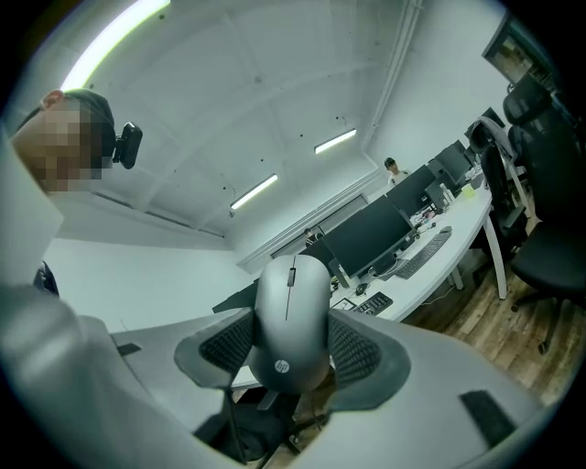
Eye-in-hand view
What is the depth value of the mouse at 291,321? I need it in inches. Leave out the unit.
3.8
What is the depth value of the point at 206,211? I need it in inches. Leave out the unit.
122.1
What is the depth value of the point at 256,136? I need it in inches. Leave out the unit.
89.9
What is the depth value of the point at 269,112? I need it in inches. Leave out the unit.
77.0
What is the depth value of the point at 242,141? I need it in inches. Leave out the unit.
87.4
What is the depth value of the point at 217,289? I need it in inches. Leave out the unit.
95.3
